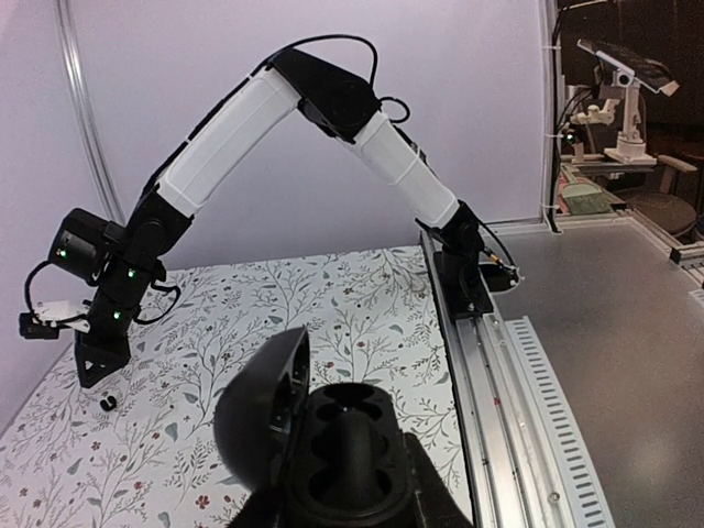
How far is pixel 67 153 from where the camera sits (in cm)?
66.6

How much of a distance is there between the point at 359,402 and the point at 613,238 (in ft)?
2.643

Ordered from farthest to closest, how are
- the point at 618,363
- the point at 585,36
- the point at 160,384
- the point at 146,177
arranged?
the point at 146,177 > the point at 585,36 > the point at 160,384 > the point at 618,363

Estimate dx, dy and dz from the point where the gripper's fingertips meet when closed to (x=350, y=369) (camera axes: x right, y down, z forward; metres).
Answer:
(0.002, 0.095, 0.392)

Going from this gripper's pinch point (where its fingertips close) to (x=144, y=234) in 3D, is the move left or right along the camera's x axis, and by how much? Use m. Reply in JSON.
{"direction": "left", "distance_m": 0.211}

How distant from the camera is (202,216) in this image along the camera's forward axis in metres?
0.831

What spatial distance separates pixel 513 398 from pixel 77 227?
0.525 metres

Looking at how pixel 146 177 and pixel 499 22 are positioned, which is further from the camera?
pixel 146 177

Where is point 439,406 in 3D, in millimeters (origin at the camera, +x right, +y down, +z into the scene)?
(106, 172, 406)

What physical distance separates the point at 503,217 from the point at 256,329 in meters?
0.565

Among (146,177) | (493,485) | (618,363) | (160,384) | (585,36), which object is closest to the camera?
(493,485)

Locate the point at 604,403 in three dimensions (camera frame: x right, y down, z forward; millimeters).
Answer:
(302, 170, 350)

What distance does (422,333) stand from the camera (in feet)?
1.719

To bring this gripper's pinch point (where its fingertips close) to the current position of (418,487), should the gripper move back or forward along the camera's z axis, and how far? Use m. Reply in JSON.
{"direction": "back", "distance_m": 0.029}

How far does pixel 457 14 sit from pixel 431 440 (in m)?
0.703

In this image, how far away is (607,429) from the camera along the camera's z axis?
0.320 m

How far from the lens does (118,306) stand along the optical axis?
0.373m

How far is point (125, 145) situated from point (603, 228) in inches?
43.78

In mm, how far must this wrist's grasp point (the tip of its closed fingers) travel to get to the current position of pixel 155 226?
334

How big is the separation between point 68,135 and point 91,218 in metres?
0.532

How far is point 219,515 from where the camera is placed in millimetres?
310

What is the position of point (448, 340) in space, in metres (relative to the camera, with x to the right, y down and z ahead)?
(0.138, 0.113, 0.502)

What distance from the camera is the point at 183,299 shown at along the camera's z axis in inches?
27.75

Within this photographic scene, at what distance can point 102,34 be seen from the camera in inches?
24.48

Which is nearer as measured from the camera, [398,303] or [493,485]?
[493,485]

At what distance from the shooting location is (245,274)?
764 millimetres
